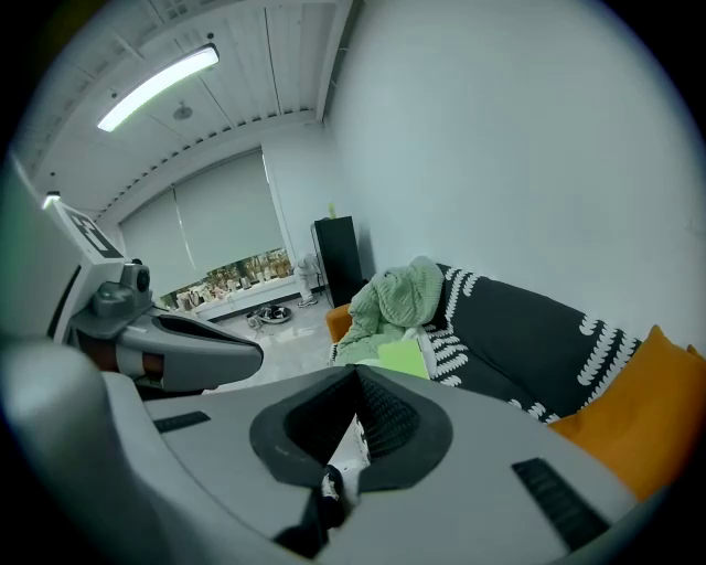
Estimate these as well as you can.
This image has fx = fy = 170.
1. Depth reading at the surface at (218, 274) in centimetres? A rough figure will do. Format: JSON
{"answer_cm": 261}
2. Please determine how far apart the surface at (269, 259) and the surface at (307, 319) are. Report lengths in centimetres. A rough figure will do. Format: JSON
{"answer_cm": 142}
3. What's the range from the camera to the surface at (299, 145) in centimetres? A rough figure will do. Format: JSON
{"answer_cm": 207}
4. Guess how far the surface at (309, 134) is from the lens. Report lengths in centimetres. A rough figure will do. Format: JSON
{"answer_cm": 204}
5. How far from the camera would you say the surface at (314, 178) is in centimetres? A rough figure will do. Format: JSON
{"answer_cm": 226}
